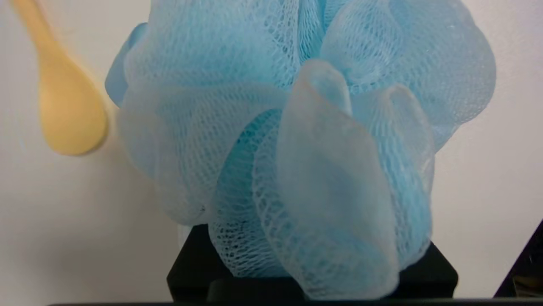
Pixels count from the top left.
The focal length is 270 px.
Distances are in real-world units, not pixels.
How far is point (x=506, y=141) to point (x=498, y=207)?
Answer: 50 mm
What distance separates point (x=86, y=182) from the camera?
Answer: 187 mm
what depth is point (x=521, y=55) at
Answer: 179 mm
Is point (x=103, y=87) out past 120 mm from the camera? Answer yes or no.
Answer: yes
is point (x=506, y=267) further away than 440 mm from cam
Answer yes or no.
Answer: no
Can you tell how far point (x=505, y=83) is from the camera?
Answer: 182 mm
